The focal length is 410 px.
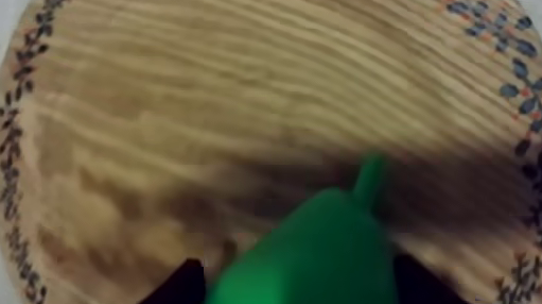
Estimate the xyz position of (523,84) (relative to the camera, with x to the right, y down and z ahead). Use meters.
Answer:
(0.105, -0.029, 0.147)

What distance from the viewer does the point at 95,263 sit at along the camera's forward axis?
0.221 m

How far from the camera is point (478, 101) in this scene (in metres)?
0.155

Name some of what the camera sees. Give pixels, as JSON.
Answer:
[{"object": "pear", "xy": [303, 300]}]

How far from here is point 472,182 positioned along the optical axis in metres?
0.160

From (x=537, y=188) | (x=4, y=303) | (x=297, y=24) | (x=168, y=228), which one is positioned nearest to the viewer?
(x=537, y=188)

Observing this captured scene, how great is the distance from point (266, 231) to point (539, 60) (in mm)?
147

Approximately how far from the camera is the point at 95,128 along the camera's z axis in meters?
0.213

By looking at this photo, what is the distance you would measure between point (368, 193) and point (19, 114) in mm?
214

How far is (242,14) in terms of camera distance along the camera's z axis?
0.185m

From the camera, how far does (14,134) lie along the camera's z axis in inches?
9.00

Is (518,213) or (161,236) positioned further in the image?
(161,236)

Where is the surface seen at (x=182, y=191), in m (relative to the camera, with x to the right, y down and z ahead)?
(-0.044, 0.020, 0.203)

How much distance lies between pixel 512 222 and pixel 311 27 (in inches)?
4.89

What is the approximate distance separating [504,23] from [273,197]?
13.0cm

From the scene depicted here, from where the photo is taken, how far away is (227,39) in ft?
0.619

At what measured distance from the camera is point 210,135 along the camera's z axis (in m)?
0.196

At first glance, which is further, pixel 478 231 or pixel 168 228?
pixel 168 228
